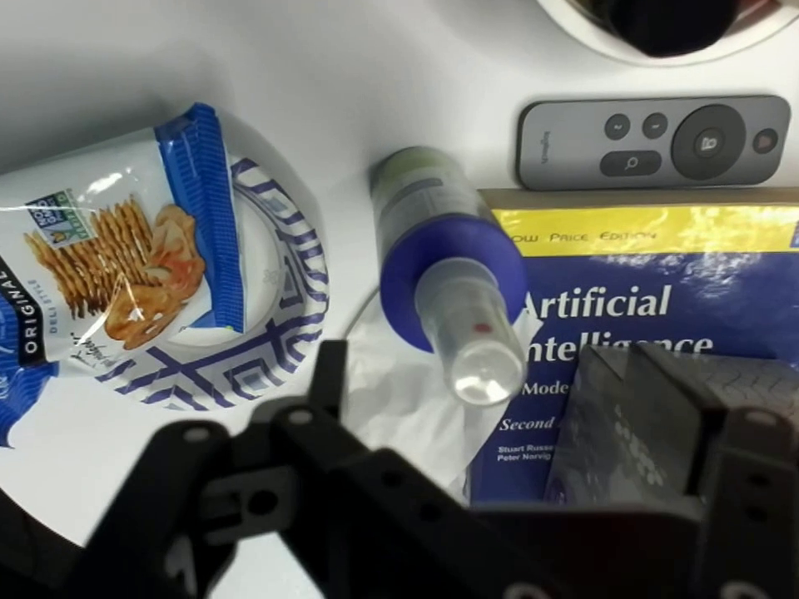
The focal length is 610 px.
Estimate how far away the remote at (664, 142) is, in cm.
31.6
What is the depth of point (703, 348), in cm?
32.4
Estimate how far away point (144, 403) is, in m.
0.352
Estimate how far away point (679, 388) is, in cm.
13.5
